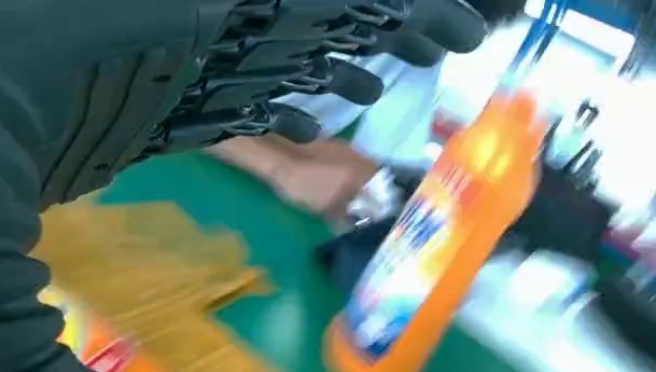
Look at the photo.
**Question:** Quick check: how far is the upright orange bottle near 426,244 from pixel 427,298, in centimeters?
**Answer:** 4 cm

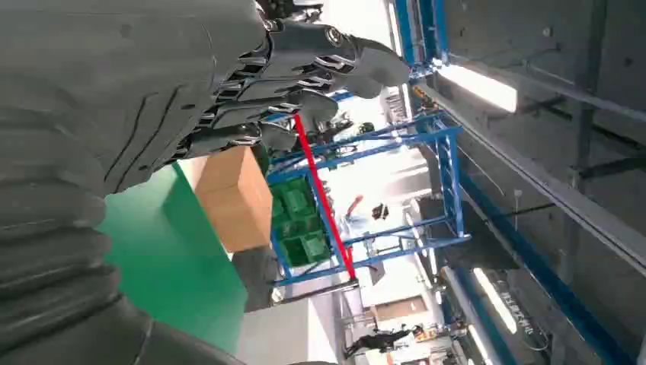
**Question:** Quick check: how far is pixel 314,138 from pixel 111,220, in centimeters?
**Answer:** 305 cm

